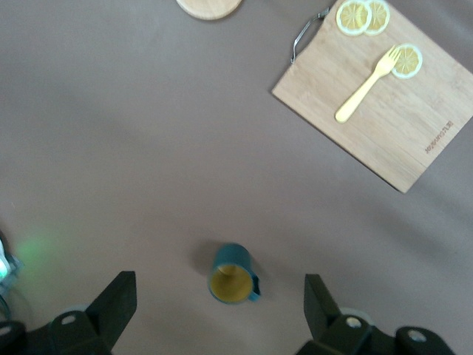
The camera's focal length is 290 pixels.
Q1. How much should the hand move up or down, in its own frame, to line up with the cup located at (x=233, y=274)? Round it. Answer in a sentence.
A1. It's 17 centimeters down in the gripper's frame.

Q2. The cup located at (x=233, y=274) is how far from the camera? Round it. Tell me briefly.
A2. Close to 59 centimeters.

